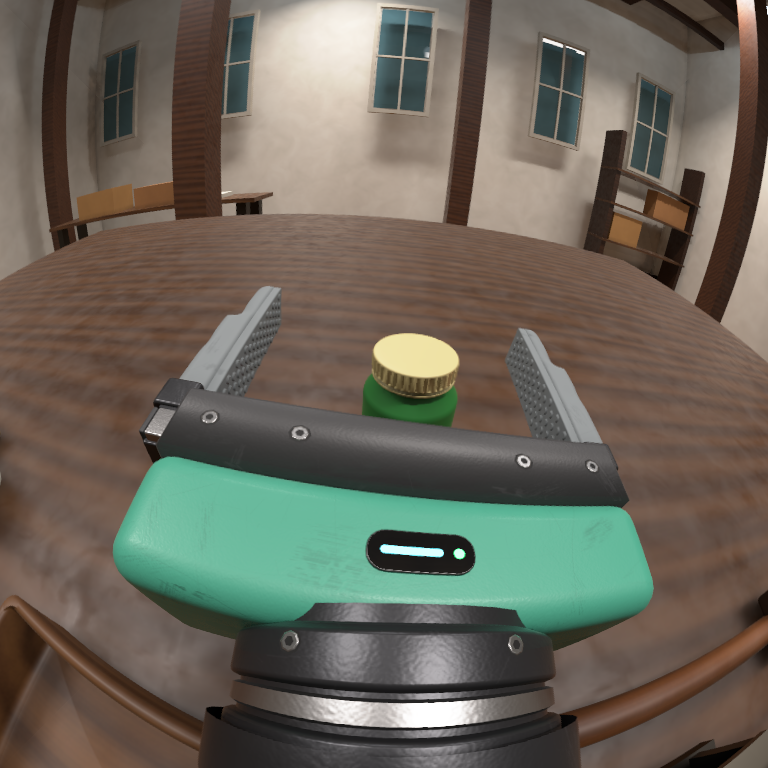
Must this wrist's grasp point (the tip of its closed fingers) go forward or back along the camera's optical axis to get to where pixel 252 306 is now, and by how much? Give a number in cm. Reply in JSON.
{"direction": "back", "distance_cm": 2.7}

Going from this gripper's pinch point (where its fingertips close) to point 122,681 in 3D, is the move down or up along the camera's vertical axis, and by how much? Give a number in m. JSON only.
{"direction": "down", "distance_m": 0.164}

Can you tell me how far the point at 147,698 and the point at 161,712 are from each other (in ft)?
0.072

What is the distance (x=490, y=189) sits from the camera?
449.2cm

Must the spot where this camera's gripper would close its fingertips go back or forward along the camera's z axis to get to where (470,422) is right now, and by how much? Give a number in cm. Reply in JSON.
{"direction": "forward", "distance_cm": 15.2}

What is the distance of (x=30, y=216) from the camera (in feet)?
9.421

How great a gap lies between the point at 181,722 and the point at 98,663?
0.059 metres

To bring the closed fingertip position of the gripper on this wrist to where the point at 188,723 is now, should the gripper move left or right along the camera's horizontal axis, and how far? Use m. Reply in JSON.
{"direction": "left", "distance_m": 0.087}

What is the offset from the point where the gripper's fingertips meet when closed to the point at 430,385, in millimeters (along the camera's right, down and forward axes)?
(20, 29, 48)

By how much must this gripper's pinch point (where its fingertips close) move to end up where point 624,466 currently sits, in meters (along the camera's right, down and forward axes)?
(0.217, 0.105, 0.112)

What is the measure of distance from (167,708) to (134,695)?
0.073ft

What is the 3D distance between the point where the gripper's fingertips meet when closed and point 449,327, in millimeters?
328

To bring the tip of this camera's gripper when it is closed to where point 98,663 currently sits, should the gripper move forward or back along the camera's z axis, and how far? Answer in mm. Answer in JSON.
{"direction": "back", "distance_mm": 70}

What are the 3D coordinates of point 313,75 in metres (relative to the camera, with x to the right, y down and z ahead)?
(-0.971, -4.251, 3.540)

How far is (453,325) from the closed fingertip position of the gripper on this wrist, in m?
0.337

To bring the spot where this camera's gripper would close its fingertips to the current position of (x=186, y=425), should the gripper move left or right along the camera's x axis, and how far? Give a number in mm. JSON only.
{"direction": "left", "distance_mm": 50}

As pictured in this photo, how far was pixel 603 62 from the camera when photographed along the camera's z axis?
9.993ft

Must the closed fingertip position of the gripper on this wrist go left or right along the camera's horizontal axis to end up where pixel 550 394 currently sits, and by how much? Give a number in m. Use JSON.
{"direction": "right", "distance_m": 0.055}

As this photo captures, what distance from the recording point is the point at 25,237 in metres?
2.893

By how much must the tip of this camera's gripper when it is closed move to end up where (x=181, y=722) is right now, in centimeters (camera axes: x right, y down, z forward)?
(-8.6, 16.0, -8.5)
